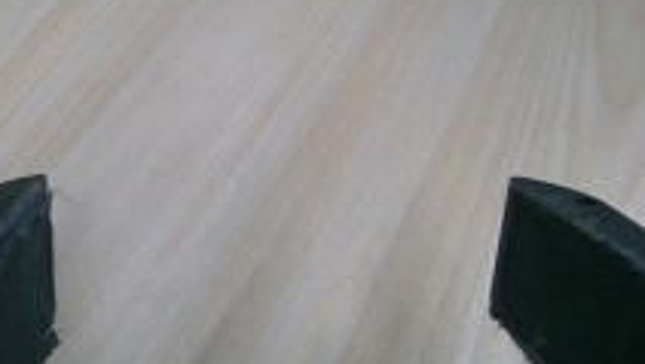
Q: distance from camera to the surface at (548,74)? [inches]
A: Somewhere near 8 in.
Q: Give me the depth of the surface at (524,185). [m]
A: Estimated at 0.10 m.
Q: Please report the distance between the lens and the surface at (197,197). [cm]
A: Close to 16 cm.
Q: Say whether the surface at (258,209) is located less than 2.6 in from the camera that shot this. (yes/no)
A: No
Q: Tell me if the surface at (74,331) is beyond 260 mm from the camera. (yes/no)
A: No
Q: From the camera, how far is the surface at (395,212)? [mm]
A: I'd say 162 mm.
